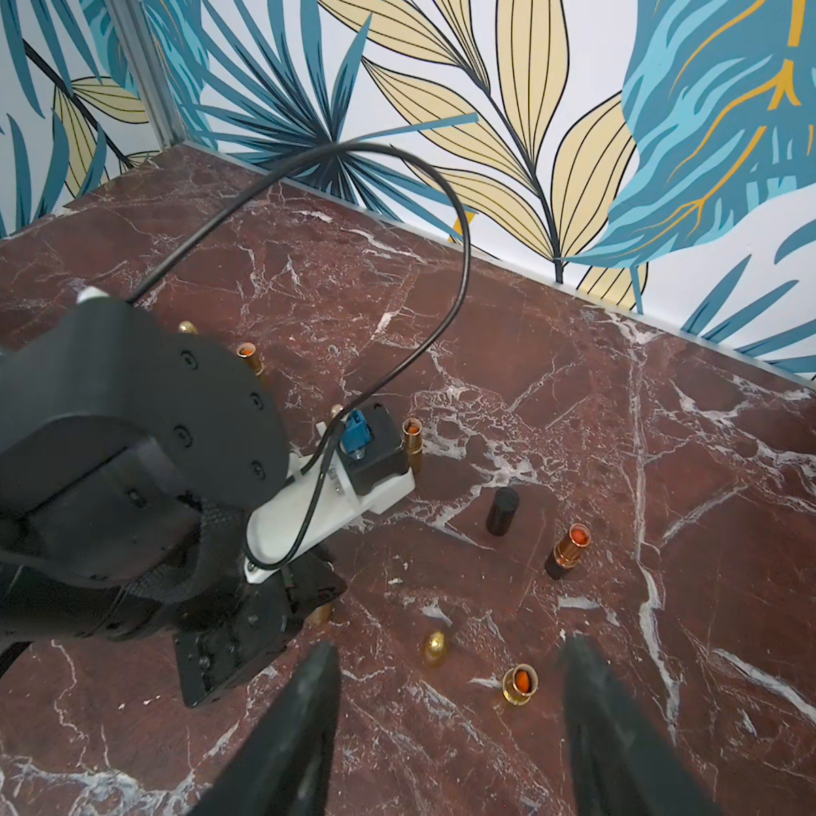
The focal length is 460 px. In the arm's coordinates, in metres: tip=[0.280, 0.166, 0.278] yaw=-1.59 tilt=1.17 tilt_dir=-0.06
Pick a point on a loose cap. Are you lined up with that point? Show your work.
Loose cap: at (434, 644)
Spot straight below the gripper: (409, 770)
Error right in the image ≈ 0.012 m
Error up in the image ≈ 0.060 m
Image right, in the arm's axes = (cos(yaw), sin(yaw)) = (cos(-1.59), sin(-1.59)) = (-0.019, -1.000)
Image up, in the arm's axes = (-sin(yaw), cos(yaw)) = (1.000, -0.019)
Move = error right × image right + error up × image up = 0.012 × (-0.019, -1.000) + 0.060 × (1.000, -0.019) = (0.060, -0.013) m
New position = tip + move = (0.280, 0.166) + (0.060, -0.013) = (0.340, 0.153) m
Length of the move = √(0.060² + (-0.013)²) = 0.061 m
Lined up (within 0.02 m)? 0.061 ≥ 0.02, so no
